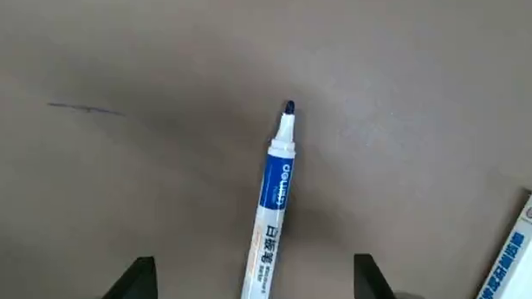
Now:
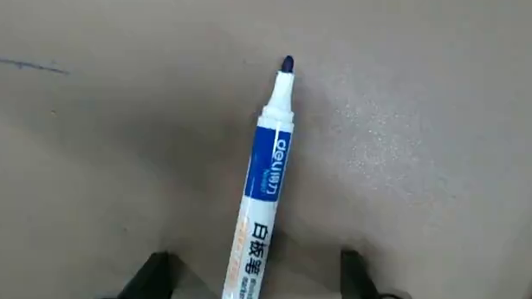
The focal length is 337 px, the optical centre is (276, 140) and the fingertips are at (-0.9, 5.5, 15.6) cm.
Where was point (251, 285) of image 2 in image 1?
[266, 271]
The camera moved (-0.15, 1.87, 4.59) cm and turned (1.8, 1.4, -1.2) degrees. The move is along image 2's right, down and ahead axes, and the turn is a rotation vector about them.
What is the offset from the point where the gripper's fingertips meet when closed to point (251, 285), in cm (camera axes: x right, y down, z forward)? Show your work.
In image 1: (266, 271)
Lens distortion: small
Corrected for the turn = (266, 271) rotated by (-1.8, -1.4, 1.2) degrees = (255, 283)
Disparity in x = 255 − 251 = 4 px, too small to triangulate
Estimated depth ≈ 13.6 cm
Right of the camera = (x − centre x) × depth ÷ focal length = (251 − 276) × 13.6 ÷ 337 = -1.0 cm
Down from the camera = (y − centre y) × depth ÷ focal length = (285 − 140) × 13.6 ÷ 337 = 5.9 cm
Offset = (right, down, depth) − fingertips = (-1.0, 5.9, 13.6) − (-0.9, 5.5, 15.6) = (-0.1, 0.4, -2.0) cm
Between the fingers? yes
